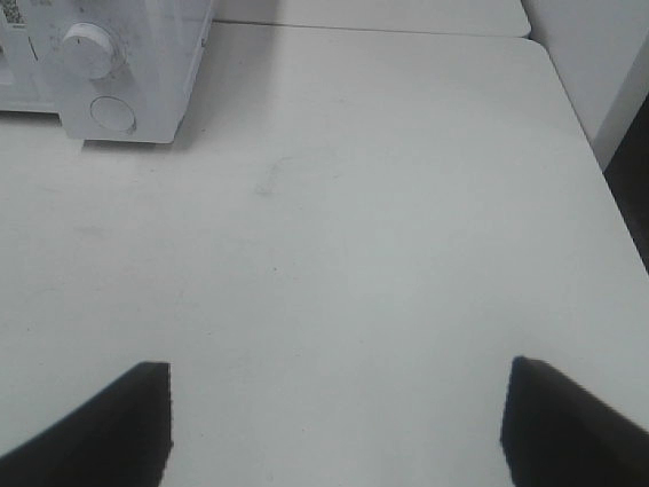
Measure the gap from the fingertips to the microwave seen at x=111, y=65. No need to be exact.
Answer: 0.40 metres
